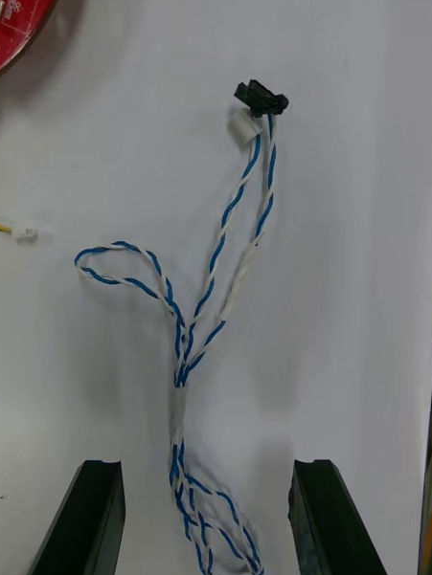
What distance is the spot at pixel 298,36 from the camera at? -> 10.2 cm
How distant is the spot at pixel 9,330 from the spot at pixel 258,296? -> 7.8 cm
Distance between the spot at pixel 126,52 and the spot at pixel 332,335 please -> 10.1 cm
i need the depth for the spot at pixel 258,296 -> 11.5 cm
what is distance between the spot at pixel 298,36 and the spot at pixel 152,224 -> 6.5 cm
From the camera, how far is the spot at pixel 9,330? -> 11.6 cm
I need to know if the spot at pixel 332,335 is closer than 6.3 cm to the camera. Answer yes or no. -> no
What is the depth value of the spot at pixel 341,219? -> 11.2 cm
